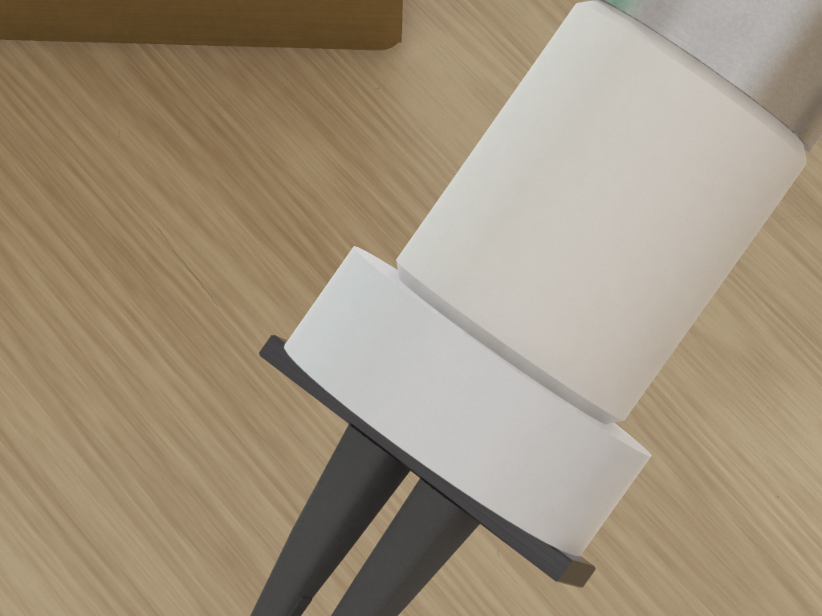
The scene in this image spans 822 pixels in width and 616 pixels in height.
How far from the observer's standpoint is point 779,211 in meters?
1.09

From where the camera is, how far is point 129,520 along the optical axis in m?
1.01

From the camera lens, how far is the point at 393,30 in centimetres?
111.2

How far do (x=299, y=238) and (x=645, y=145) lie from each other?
0.50 meters

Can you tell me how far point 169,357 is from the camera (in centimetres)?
104.5

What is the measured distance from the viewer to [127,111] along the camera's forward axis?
110.9 cm

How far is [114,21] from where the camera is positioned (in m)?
1.11

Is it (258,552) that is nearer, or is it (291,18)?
(258,552)

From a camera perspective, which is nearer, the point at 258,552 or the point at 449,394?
the point at 449,394

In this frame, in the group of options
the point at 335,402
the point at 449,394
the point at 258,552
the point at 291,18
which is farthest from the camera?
the point at 291,18

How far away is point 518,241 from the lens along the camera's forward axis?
587 millimetres

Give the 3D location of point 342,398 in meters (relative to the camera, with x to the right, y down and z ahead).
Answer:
(-0.015, 0.020, 0.585)

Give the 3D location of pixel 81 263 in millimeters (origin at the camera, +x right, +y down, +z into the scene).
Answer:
(-130, -18, 1068)

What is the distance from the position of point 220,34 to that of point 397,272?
498 millimetres

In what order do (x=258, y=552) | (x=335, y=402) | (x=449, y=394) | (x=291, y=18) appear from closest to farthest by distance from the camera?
(x=449, y=394), (x=335, y=402), (x=258, y=552), (x=291, y=18)

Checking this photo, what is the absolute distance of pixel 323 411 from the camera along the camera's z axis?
103.3cm

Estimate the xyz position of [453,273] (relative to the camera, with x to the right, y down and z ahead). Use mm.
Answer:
(9, -7, 592)

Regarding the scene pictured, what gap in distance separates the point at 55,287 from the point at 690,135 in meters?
0.52

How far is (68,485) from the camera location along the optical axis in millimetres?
1013

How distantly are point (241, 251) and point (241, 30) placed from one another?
10.1 centimetres

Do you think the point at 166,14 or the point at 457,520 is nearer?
the point at 457,520

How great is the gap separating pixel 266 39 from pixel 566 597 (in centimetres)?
27.9

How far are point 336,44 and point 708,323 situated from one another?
0.650 feet
